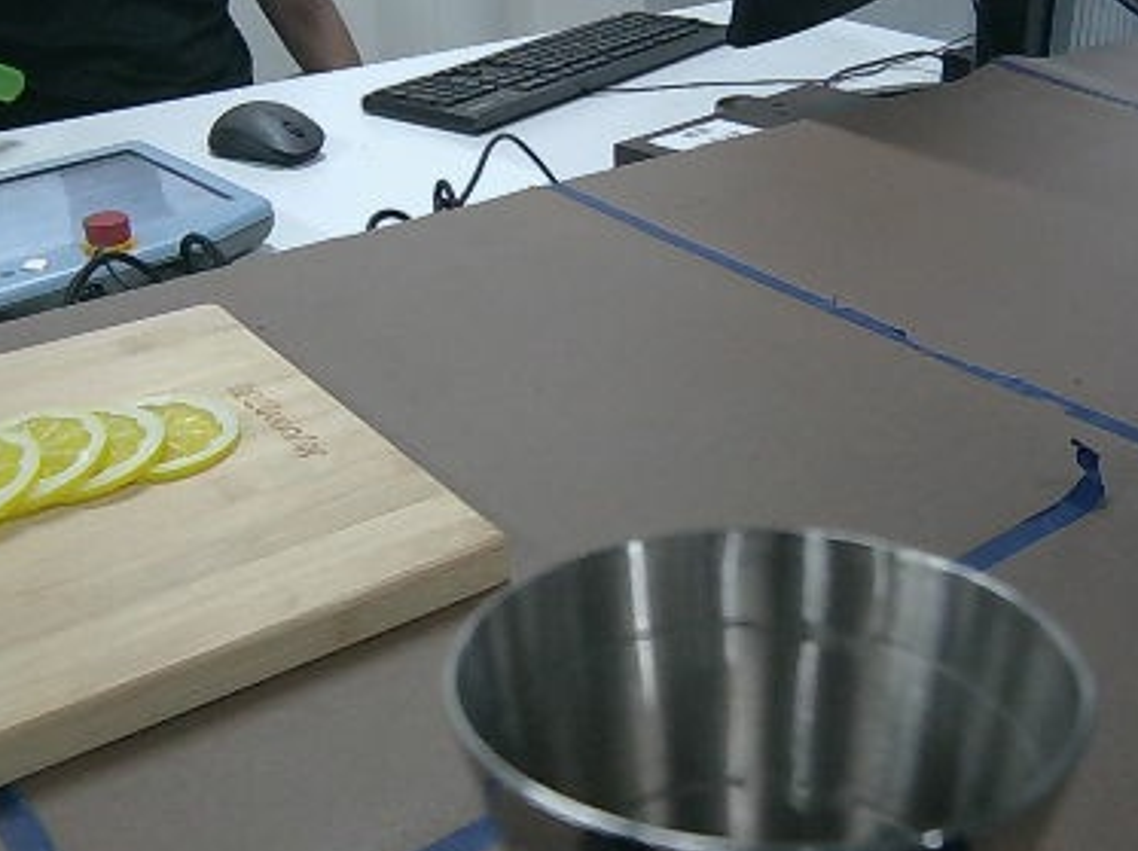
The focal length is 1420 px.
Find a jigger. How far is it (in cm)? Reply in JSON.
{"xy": [779, 757], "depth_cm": 15.5}
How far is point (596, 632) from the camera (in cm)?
15.1
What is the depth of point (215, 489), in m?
0.475
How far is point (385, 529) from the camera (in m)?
0.451
